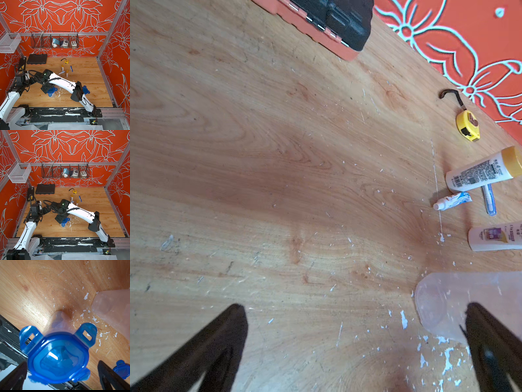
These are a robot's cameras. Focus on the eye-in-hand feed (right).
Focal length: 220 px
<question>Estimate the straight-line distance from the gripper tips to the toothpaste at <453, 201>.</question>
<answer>~0.328 meters</answer>
